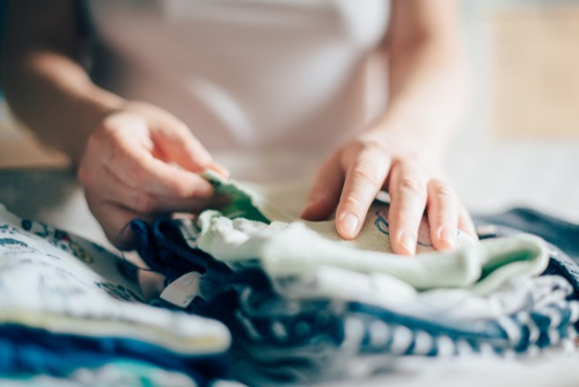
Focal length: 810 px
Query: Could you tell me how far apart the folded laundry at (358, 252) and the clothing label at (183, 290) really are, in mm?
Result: 115 millimetres
